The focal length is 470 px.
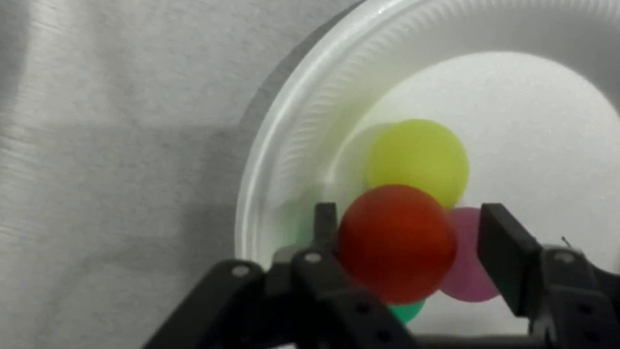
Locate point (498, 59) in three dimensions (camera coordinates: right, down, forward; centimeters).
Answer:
(7.9, -4.8, 19.7)

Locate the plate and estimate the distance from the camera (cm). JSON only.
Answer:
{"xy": [549, 130], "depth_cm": 20.9}

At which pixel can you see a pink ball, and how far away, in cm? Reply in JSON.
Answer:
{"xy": [472, 265], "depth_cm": 17.7}

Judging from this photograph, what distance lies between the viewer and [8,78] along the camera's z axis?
18.3 centimetres

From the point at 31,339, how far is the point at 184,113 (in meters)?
0.125

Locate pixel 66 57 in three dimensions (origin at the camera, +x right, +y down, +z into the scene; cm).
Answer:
(-9.3, -4.5, 18.3)

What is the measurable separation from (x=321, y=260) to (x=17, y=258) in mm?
151

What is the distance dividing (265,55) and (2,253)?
13.9 cm

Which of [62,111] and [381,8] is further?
[62,111]

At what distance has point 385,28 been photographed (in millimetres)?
169

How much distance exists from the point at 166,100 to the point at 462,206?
13.8 centimetres

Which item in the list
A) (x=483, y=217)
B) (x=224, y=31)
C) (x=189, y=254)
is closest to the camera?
(x=483, y=217)

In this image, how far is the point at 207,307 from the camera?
0.104 m

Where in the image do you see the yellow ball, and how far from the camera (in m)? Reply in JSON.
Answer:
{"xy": [420, 155], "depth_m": 0.186}

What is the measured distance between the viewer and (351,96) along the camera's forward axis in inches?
7.28

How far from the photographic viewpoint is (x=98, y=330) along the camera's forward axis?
0.717ft

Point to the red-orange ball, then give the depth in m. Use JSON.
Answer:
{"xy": [398, 243], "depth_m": 0.154}

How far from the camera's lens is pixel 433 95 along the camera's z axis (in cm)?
20.0

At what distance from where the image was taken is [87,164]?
19.6 centimetres

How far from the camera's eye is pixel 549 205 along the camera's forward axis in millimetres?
221

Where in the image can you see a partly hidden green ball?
(408, 311)
